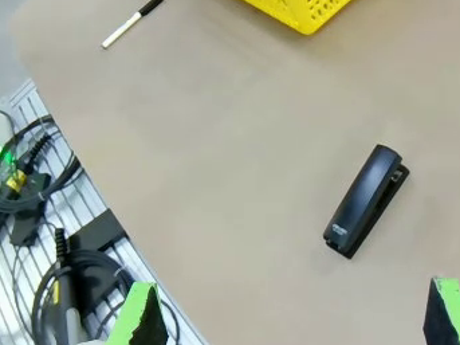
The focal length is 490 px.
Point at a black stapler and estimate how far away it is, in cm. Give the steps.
Pixel: (384, 173)
Edges: (335, 248), (396, 153)
Span in the image = sqrt((396 - 335)^2 + (248 - 153)^2) = 113 px
True span: about 11.4 cm
Distance from the camera = focal length * true span / span in the image = 490 * 11.4 / 113 = 49.4 cm
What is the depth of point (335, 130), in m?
0.587
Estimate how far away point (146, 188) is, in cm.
62.3
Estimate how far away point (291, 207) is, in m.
0.551
